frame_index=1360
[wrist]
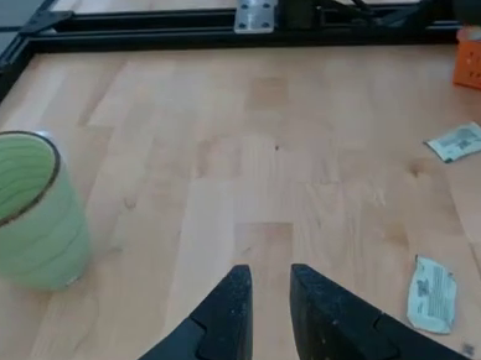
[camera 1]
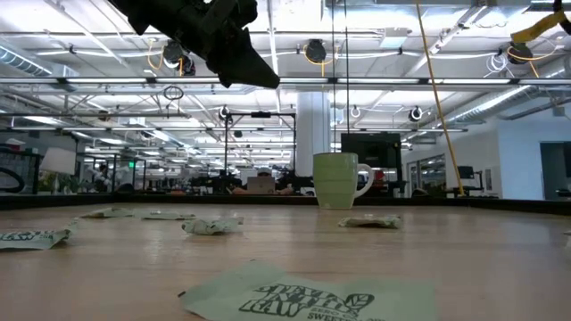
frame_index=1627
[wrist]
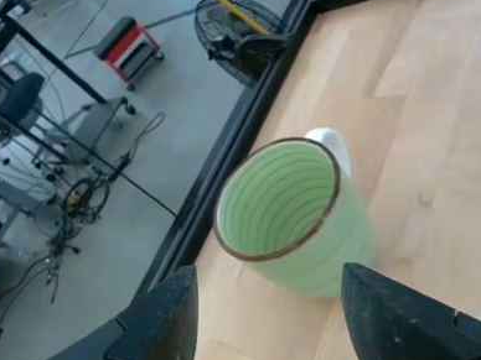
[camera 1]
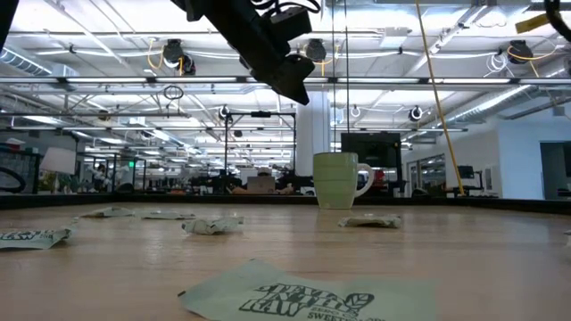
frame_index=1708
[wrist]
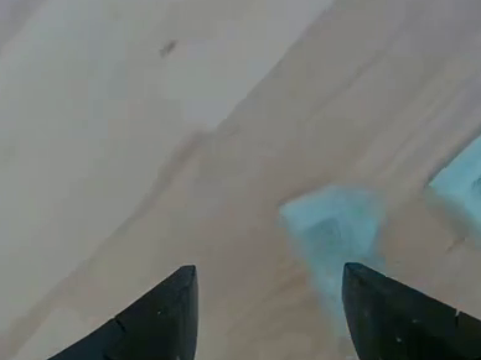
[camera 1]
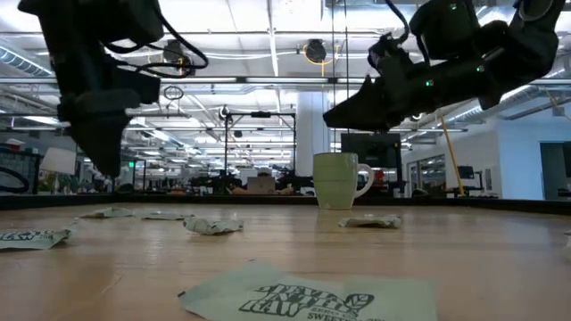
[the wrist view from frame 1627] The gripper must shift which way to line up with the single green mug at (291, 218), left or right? Right.
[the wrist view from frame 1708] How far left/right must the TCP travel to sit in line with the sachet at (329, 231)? It comes to 27 mm right.
